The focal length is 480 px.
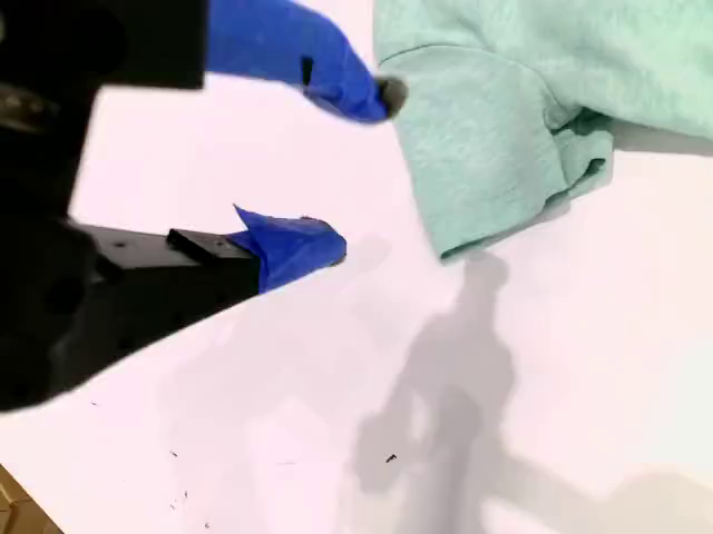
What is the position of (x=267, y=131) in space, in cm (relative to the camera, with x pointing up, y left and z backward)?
(6.3, 5.1, -21.8)

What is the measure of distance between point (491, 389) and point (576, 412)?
0.03m

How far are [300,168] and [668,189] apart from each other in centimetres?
13.5

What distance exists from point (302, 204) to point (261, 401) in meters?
0.10

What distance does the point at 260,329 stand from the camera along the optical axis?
214 millimetres

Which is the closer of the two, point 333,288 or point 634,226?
point 634,226

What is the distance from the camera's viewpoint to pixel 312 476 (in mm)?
192

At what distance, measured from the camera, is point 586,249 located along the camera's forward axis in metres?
0.14

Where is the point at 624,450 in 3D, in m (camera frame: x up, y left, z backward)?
(-0.056, -0.064, -0.130)

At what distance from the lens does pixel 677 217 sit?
12.6cm

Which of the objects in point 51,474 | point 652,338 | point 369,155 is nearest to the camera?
point 652,338

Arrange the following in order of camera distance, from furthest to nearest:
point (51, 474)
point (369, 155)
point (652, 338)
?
point (51, 474) → point (369, 155) → point (652, 338)

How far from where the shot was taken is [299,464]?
0.644 feet

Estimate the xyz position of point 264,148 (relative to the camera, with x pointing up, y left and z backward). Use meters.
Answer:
(0.055, 0.053, -0.218)

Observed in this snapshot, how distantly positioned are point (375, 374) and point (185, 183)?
157 mm

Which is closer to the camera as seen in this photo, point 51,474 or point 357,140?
point 357,140

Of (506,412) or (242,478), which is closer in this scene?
(506,412)

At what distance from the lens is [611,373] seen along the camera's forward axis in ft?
0.43

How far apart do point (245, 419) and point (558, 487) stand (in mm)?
135

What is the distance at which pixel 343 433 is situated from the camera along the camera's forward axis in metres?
0.18

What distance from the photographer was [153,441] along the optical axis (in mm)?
254

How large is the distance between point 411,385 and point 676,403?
0.08m

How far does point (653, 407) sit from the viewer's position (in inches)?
4.98
